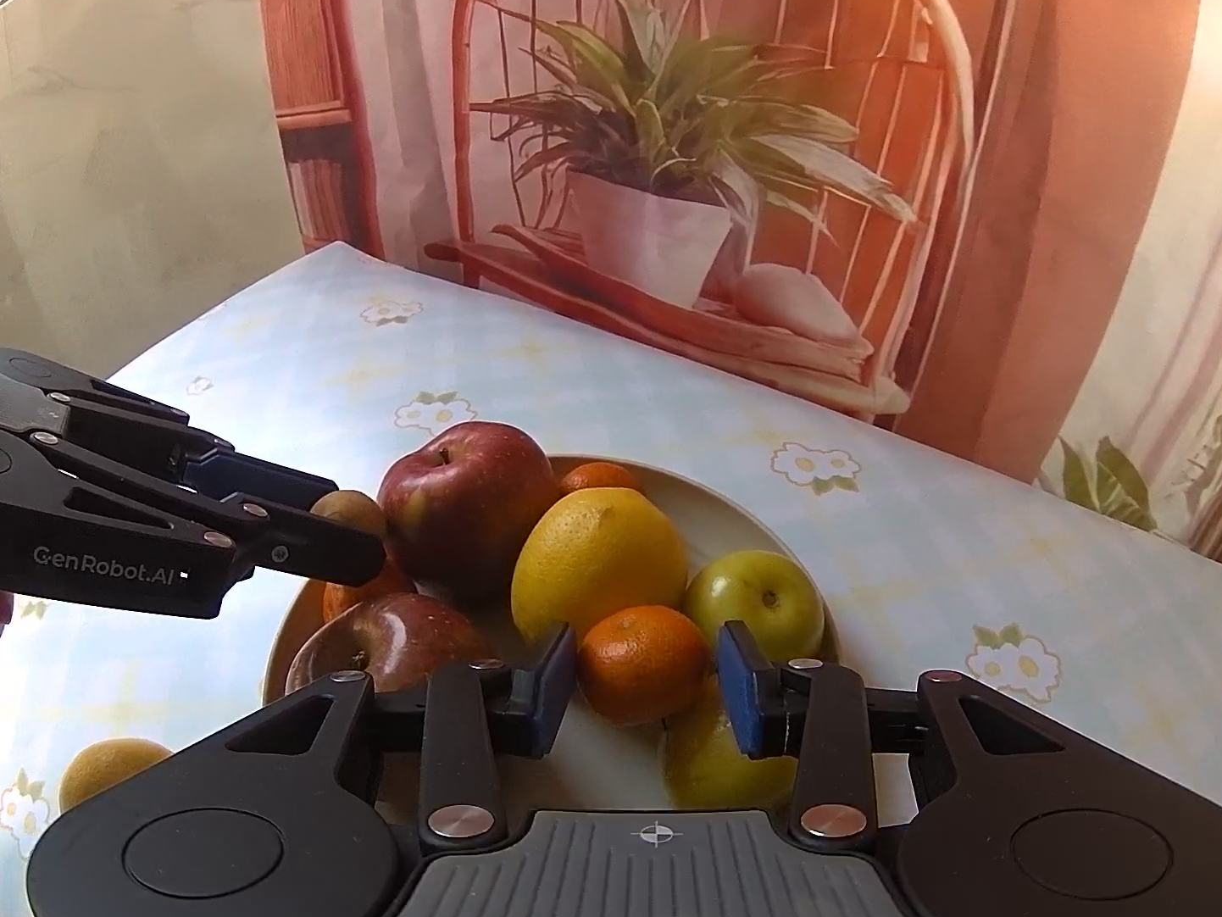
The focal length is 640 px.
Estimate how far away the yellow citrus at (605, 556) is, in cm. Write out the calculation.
True size: about 5.6 cm
Opposite edges: (511, 589), (677, 531)
Apparent size = sqrt((677 - 511)^2 + (589 - 531)^2) = 176 px
Distance from the camera = focal length * true size / apparent size = 640 * 5.6 / 176 = 20.4 cm
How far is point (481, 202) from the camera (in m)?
0.518
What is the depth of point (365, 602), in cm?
17.3
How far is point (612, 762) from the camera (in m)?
0.195
